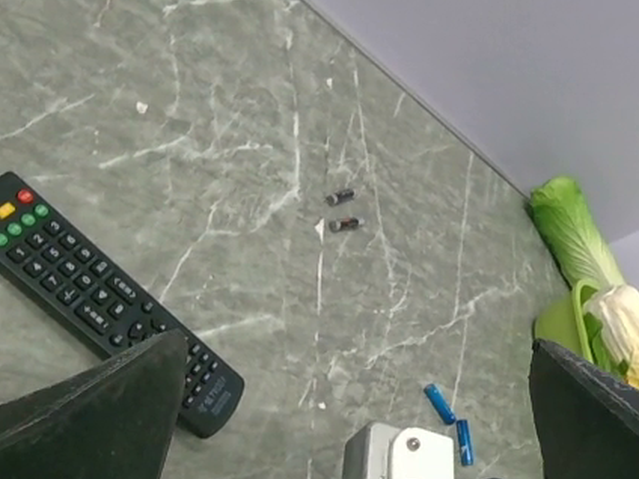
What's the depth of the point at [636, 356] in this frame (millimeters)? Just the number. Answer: 640
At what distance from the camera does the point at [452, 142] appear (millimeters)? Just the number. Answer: 812
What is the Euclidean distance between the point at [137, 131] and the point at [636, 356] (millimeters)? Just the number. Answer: 573
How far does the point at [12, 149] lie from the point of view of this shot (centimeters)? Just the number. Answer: 36.9
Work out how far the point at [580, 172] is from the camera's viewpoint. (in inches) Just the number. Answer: 35.2
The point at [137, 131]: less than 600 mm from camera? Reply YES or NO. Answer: YES.
